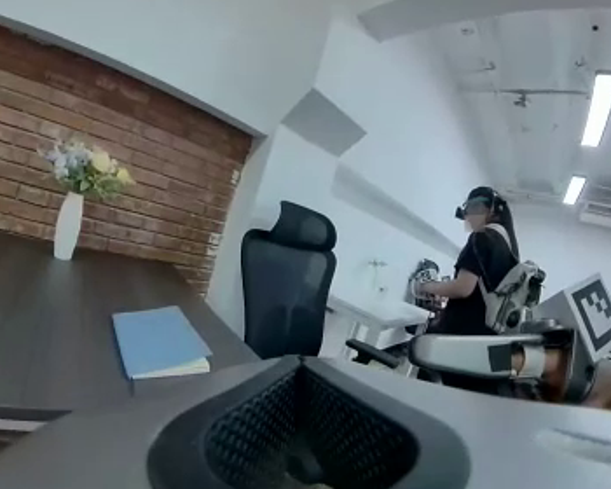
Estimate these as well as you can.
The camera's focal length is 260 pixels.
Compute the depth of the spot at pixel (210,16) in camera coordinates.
About 76.4 cm

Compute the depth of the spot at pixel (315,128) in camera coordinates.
About 111.5 cm

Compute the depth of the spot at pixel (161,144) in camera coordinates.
About 90.6 cm

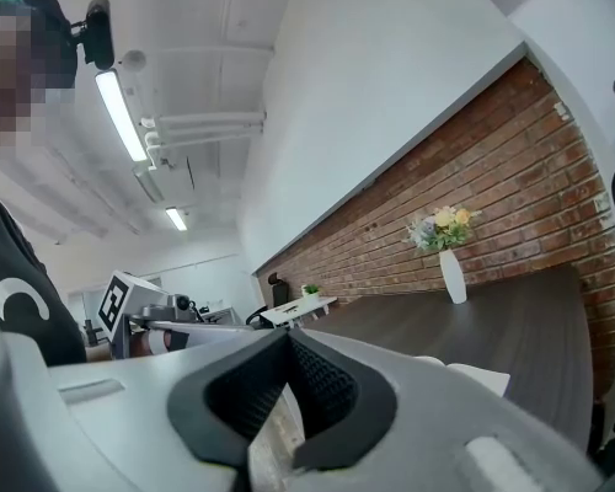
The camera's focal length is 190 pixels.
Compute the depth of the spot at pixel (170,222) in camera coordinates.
About 384.6 cm

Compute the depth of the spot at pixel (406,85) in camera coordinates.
About 56.1 cm

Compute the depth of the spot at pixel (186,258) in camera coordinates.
About 413.9 cm

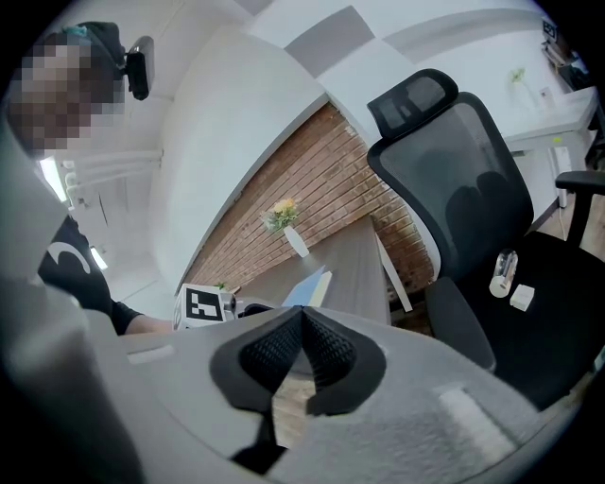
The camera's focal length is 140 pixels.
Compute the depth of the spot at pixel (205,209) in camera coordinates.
About 114.6 cm

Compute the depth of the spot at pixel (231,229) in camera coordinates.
About 128.0 cm

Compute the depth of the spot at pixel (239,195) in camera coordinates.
About 109.9 cm

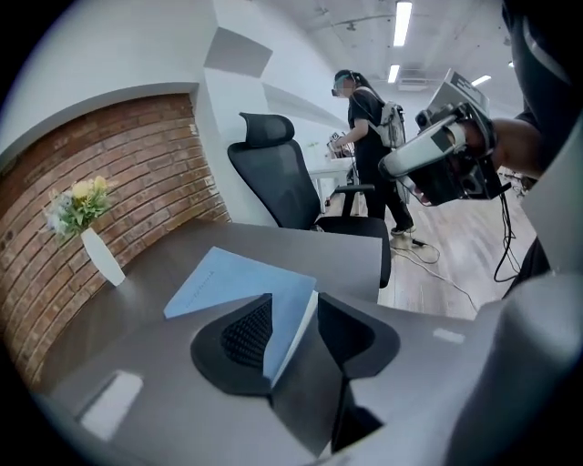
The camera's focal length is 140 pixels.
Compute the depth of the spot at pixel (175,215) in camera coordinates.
About 54.2 cm

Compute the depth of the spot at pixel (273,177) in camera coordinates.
About 60.7 cm

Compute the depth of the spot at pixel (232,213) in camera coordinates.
About 78.3 cm

